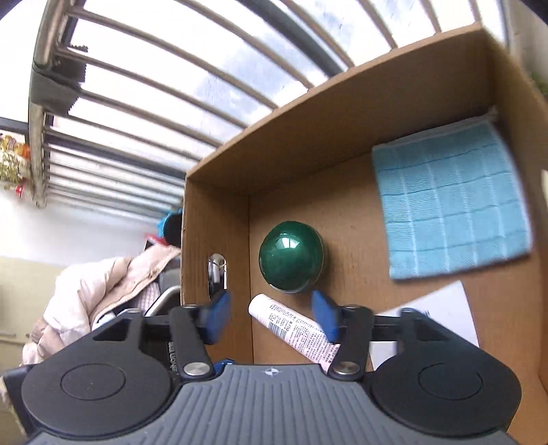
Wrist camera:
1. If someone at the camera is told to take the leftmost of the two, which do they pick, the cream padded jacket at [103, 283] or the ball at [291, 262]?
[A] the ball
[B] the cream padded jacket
[B]
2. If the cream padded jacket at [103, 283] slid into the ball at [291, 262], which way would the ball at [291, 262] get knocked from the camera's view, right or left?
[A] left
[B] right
[B]
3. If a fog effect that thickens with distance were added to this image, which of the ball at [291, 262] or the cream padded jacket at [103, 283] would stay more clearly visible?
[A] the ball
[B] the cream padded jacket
[A]
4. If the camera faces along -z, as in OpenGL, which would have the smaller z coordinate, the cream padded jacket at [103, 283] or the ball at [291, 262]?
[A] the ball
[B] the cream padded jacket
[B]
